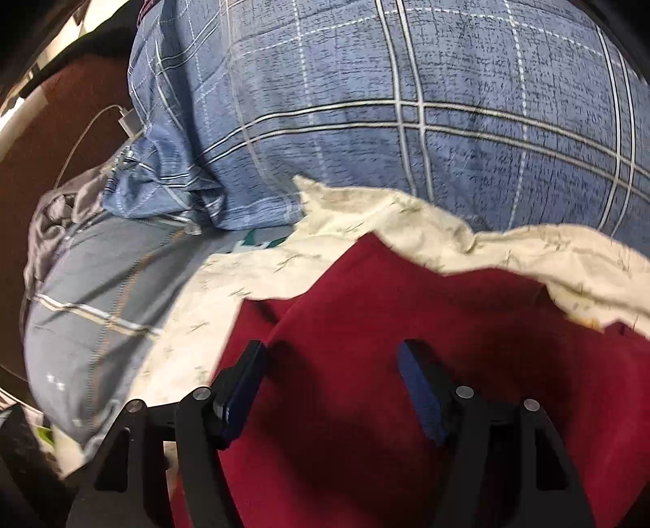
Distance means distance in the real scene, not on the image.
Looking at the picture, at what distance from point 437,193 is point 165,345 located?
0.267 m

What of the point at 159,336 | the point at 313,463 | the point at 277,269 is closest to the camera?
the point at 313,463

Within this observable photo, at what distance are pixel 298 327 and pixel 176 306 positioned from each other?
188mm

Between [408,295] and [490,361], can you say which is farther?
[408,295]

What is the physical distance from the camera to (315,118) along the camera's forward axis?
0.155 metres

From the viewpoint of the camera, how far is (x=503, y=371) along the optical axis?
8.3 cm

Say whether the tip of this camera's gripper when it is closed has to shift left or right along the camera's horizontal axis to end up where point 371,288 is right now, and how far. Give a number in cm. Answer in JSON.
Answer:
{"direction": "right", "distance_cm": 2.1}

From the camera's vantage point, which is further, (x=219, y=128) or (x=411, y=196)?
(x=219, y=128)

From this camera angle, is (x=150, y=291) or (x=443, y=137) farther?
(x=150, y=291)

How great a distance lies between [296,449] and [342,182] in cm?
17.4

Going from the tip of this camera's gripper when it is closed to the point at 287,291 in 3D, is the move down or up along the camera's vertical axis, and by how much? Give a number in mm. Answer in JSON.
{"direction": "up", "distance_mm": 26}

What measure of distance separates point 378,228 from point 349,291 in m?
0.067

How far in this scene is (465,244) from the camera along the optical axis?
156 millimetres

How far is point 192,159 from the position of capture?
0.240m

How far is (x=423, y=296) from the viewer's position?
11.7cm

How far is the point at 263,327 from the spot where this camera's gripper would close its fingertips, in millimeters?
44

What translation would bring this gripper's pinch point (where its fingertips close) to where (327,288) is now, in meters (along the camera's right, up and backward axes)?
(-0.002, 0.030, -0.003)

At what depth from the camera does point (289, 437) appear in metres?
0.095

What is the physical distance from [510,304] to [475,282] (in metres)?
0.022

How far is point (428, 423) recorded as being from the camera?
68mm

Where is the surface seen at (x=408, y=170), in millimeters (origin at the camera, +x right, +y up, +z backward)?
(52, 70, -149)

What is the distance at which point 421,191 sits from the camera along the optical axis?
0.155m

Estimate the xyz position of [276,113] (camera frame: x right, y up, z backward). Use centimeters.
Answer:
(-4.2, 13.1, -16.7)

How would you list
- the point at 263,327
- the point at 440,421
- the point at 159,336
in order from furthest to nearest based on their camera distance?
the point at 159,336
the point at 263,327
the point at 440,421

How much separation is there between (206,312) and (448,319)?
187 mm

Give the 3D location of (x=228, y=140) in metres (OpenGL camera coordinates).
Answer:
(-0.100, 0.136, -0.209)

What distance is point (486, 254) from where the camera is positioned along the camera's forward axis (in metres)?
0.145
